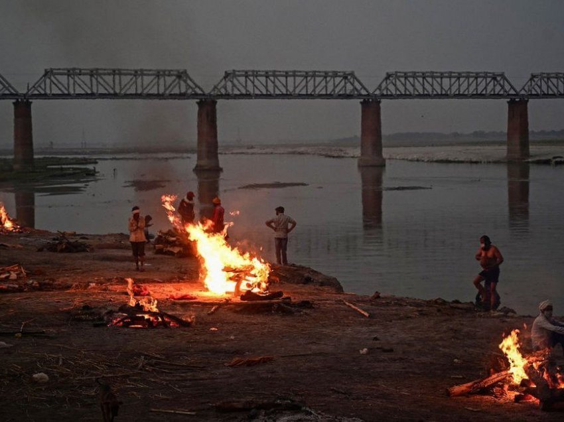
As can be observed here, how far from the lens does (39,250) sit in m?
25.3

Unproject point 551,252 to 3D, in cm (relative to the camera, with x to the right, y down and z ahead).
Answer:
(899, 138, 2930)

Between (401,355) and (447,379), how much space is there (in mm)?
1376

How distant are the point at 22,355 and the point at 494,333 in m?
7.41

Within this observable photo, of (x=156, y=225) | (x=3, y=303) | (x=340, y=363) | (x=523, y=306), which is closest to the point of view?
(x=340, y=363)

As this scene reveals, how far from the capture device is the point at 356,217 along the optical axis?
44312 mm

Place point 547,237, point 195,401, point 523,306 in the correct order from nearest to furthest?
point 195,401, point 523,306, point 547,237

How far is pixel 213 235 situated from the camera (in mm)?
20844

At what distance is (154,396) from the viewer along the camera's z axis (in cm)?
1047

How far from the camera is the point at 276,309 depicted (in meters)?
15.7

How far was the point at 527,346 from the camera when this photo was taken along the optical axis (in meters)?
13.7

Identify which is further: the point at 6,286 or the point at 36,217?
the point at 36,217

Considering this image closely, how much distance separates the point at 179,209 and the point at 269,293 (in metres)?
9.43

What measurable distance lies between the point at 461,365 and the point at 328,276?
10905mm

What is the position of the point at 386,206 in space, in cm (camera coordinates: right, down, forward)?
(602, -25, 5066)

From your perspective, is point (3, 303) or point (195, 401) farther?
point (3, 303)

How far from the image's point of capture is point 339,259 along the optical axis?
1123 inches

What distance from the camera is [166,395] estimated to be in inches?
413

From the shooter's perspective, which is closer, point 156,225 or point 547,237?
point 547,237

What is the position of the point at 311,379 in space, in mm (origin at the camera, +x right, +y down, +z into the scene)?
(378, 2153, 11250)

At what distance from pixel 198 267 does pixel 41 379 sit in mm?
11682

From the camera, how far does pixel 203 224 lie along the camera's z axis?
2250cm

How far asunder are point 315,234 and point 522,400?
26.8 metres
